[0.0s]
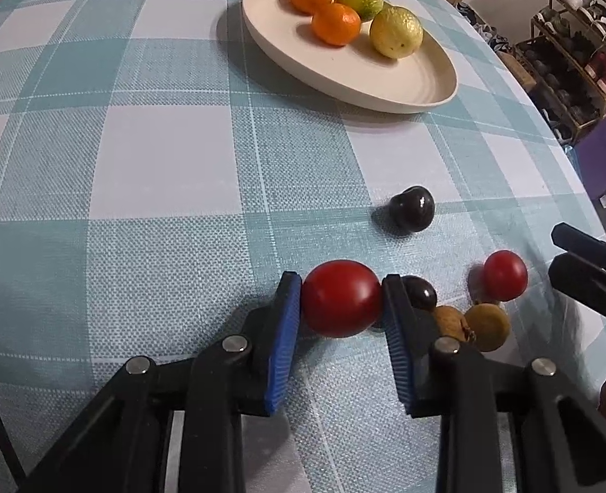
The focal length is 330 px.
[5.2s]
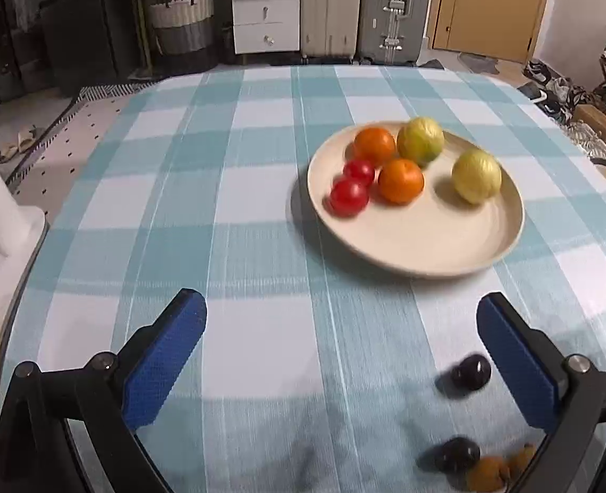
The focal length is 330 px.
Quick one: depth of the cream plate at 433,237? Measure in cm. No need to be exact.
28 centimetres.
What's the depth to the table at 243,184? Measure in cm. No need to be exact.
33 centimetres.
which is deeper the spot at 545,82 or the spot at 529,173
The spot at 545,82.
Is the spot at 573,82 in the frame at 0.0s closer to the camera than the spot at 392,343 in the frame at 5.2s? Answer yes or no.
No.
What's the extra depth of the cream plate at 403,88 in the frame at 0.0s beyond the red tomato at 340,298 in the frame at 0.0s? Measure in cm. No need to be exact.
14 centimetres.
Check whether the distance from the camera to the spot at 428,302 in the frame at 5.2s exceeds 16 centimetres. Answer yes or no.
Yes.
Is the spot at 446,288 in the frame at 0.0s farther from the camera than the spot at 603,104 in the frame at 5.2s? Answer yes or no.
No.
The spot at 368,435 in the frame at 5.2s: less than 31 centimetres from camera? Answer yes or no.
Yes.
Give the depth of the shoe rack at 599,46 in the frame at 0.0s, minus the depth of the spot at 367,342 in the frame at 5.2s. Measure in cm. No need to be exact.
73 centimetres.
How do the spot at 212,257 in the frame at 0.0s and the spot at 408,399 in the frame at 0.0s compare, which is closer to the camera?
The spot at 408,399 in the frame at 0.0s.
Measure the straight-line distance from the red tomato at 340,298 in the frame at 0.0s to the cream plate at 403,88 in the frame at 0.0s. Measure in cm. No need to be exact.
23 centimetres.
